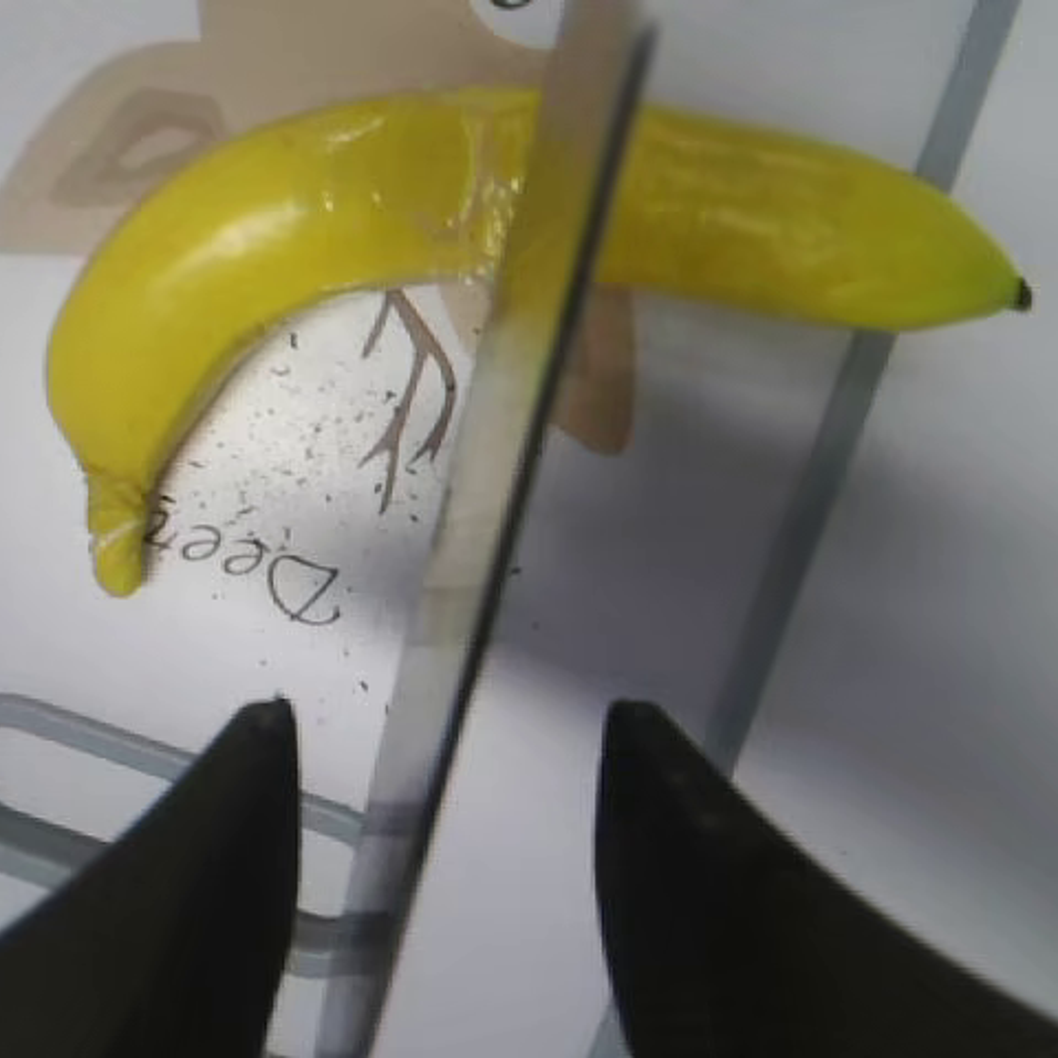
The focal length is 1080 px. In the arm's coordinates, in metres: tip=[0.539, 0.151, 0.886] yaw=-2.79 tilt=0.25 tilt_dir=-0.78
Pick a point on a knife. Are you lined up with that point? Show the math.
Knife: at (596, 67)
Spot straight below the gripper: (499, 578)
Gap right in the image ≈ 0.017 m
Gap up in the image ≈ 0.102 m
Image right, in the arm's axes = (cos(yaw), sin(yaw)) = (cos(-2.79), sin(-2.79)) = (-0.939, -0.344)
Image up, in the arm's axes = (-sin(yaw), cos(yaw)) = (0.344, -0.939)
Move = gap right · image right + gap up · image up = 0.017 · (-0.939, -0.344) + 0.102 · (0.344, -0.939) = (0.019, -0.102) m
New position = tip + move = (0.539, 0.151) + (0.019, -0.102) = (0.558, 0.049) m
Length of the move = √(0.019² + (-0.102)²) = 0.104 m
Lined up (within 0.02 m)? 0.104 ≥ 0.02, so no
